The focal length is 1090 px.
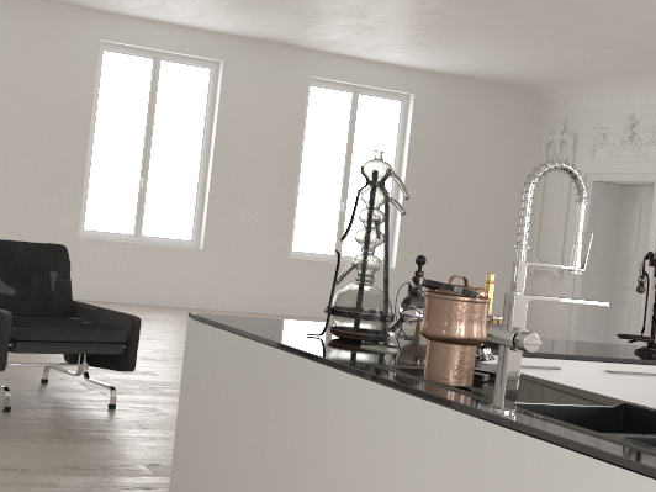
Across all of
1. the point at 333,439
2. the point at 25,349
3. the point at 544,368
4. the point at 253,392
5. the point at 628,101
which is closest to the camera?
the point at 333,439

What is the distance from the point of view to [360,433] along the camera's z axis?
114 inches

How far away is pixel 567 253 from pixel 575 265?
14332mm

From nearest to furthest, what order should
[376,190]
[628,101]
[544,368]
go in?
1. [376,190]
2. [544,368]
3. [628,101]

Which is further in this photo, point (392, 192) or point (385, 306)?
point (392, 192)

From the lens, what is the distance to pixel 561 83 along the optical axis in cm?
1640

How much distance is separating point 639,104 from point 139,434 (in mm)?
11304

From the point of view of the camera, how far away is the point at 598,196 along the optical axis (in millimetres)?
16331

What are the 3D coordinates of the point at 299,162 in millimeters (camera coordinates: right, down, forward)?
(-422, -1203, 15636)

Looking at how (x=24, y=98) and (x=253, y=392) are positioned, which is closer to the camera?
(x=253, y=392)

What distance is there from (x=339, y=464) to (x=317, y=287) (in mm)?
12922

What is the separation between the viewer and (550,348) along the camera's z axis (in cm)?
438

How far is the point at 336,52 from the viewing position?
15.6 meters

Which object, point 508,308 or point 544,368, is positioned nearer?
point 508,308

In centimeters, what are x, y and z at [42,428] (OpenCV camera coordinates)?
(-157, 100, 589)

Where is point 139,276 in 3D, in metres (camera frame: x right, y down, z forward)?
(-2.54, 0.42, 14.60)

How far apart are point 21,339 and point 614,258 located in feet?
39.2

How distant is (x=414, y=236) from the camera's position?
16637 mm

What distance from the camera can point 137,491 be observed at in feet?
15.8

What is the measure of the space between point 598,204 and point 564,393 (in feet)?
45.1

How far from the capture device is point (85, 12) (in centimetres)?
1401

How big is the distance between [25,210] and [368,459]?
11.7 meters

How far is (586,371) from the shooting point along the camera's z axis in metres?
4.23
